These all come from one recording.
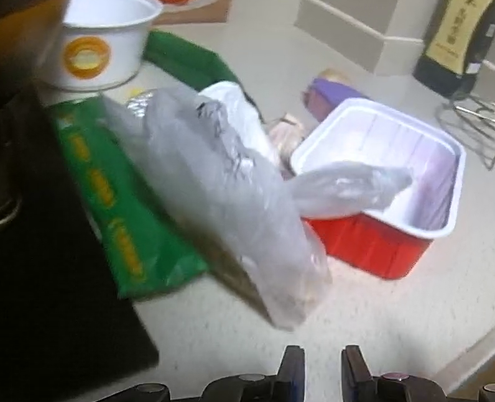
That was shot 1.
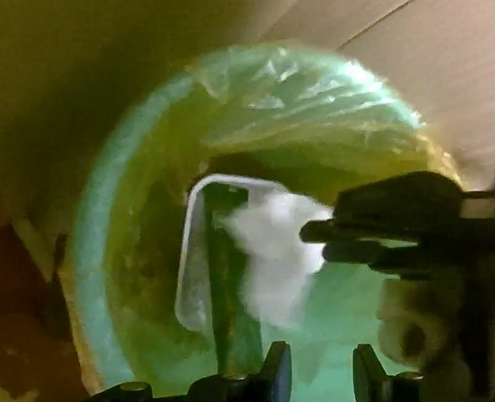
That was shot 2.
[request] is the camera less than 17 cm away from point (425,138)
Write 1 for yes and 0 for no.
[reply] 0
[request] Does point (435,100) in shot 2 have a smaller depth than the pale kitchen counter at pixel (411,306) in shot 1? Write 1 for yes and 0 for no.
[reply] 0
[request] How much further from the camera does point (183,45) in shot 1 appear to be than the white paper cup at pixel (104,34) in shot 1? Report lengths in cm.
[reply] 8.9 cm
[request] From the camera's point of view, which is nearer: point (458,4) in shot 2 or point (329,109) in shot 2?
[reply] Point (458,4) in shot 2
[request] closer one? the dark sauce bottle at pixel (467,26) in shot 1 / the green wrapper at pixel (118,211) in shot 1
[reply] The green wrapper
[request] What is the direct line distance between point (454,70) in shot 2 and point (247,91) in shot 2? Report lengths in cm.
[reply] 15.8 cm
